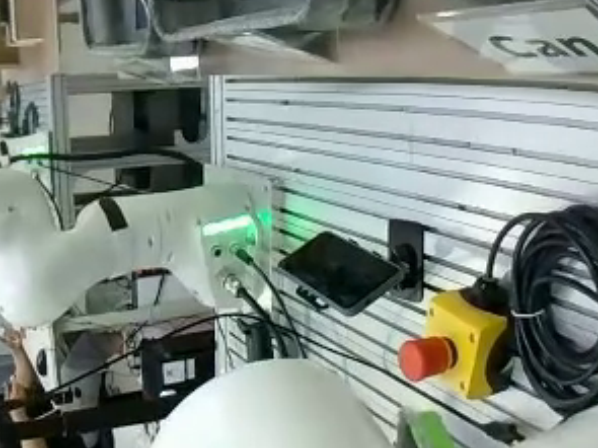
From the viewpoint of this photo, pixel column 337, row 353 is 36.3 inches away.
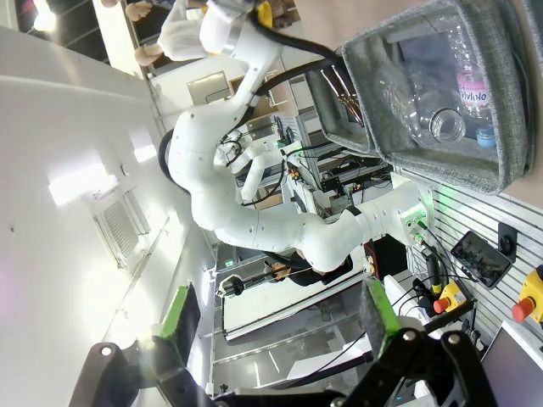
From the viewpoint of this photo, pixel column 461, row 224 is 26.9 inches away.
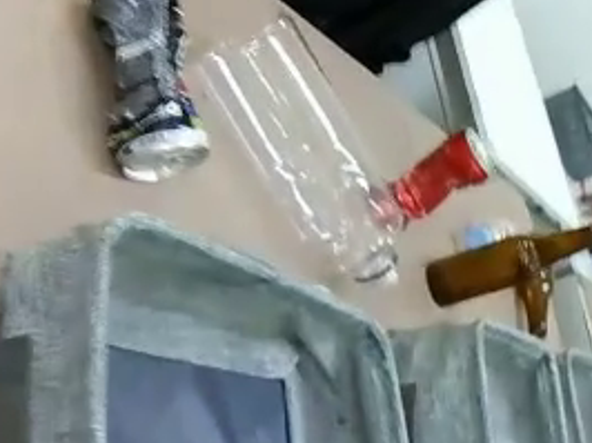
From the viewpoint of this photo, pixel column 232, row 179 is 23.3 inches away.
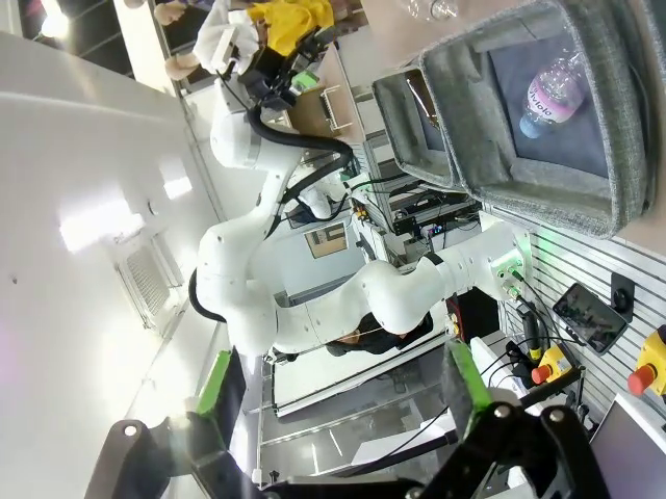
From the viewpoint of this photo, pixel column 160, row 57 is 174.8 inches away.
